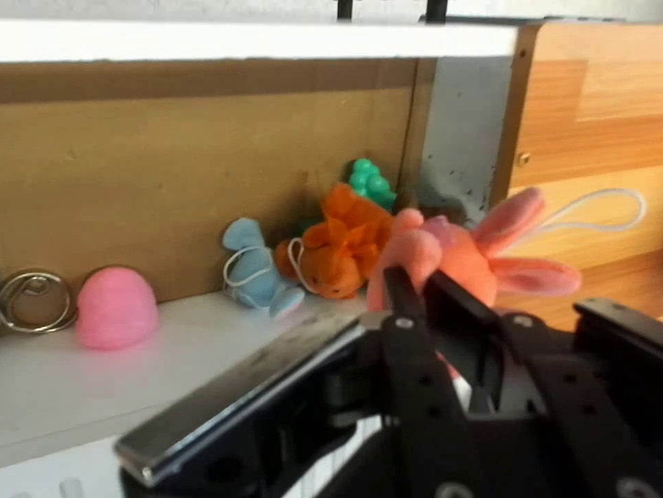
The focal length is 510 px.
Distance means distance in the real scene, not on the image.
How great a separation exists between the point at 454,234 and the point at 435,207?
0.122 metres

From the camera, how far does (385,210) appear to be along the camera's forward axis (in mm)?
314

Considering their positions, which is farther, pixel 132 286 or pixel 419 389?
pixel 132 286

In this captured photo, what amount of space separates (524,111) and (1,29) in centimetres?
20.4

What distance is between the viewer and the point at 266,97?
272 mm

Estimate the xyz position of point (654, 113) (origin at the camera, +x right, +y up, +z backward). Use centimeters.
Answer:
(17.1, 7.2, -26.5)

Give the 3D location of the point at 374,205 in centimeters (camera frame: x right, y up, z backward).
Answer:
(2.4, 2.4, -28.2)

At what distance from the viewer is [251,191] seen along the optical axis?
29.6 cm

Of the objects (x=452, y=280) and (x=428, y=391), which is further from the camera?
(x=452, y=280)

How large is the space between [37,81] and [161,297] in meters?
0.131

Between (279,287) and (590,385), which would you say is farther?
(279,287)

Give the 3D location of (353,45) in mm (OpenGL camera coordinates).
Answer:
(9, 84, -208)

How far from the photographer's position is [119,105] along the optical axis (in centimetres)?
24.7

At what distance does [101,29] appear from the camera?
0.172 meters

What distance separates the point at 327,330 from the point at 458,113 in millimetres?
187

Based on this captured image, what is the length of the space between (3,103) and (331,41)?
0.148 metres

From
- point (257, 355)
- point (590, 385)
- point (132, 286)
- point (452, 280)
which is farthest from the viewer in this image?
point (132, 286)

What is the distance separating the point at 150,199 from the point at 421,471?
0.238 meters

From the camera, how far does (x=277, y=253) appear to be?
30.1cm

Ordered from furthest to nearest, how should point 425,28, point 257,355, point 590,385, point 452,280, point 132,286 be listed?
point 132,286 → point 425,28 → point 452,280 → point 257,355 → point 590,385

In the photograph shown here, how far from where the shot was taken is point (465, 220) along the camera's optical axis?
10.87 inches

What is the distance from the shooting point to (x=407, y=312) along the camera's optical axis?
133 mm

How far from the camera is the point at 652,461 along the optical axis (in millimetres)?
72
